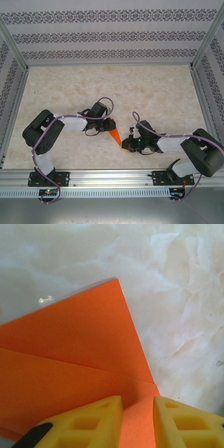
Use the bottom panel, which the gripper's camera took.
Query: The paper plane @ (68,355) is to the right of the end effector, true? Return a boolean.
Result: False
